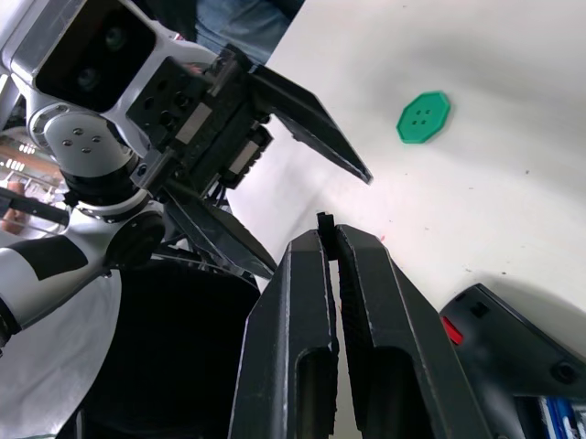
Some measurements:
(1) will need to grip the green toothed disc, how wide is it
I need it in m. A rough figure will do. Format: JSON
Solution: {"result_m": 0.05}
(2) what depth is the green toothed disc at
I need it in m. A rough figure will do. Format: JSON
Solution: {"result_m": 0.29}
